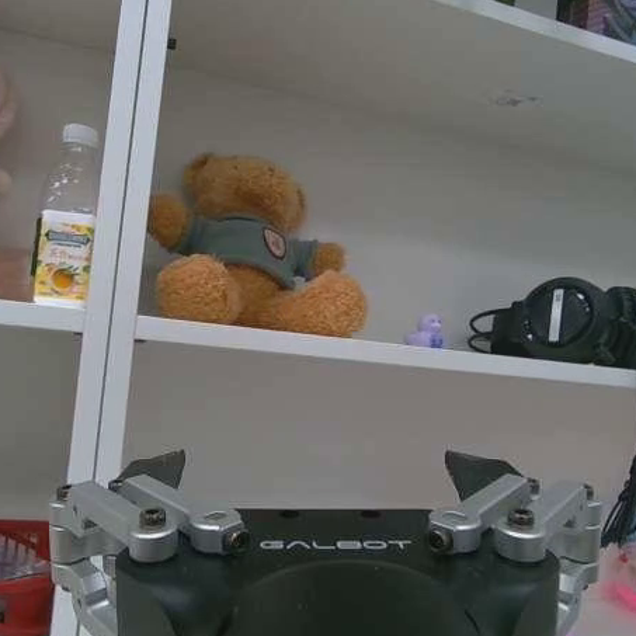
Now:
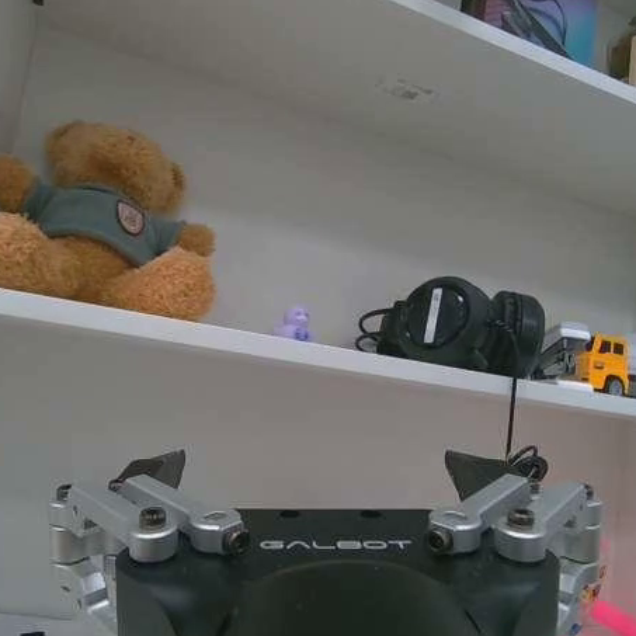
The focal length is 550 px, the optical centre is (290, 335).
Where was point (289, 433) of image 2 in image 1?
[409, 426]
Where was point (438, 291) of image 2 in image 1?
[560, 292]
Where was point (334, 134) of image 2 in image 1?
[434, 141]
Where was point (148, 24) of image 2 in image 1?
[271, 59]
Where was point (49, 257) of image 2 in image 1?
[232, 290]
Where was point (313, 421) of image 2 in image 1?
[429, 415]
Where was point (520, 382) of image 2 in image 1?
out of view
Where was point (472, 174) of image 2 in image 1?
[564, 168]
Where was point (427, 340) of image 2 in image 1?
[552, 339]
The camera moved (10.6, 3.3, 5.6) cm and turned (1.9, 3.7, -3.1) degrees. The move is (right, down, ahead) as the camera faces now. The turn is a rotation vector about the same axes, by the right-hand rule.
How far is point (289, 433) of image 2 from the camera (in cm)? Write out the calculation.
Match in image 1: (409, 426)
Lens distortion: small
Without the rotation = (409, 426) rotated by (-1.9, -3.7, 3.1) degrees = (367, 449)
Disparity in x = 367 - 289 = 78 px
Pixels from centre = 367 - 290 = 77 px
Depth = (focal length * move right - pixels from centre * move ahead) / disparity = (550 * 10.6 - 77 * 5.6) / 78 = (5830 - 431.2) / 78 = 5398.8 / 78 = 69.2 cm
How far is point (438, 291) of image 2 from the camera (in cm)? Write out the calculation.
Match in image 1: (560, 292)
Lens distortion: small
Without the rotation = (560, 292) rotated by (-1.9, -3.7, 3.1) degrees = (518, 325)
Disparity in x = 518 - 438 = 80 px
Pixels from centre = 518 - 290 = 228 px
Depth = (focal length * move right - pixels from centre * move ahead) / disparity = (550 * 10.6 - 228 * 5.6) / 80 = (5830 - 1276.8) / 80 = 4553.2 / 80 = 56.9 cm
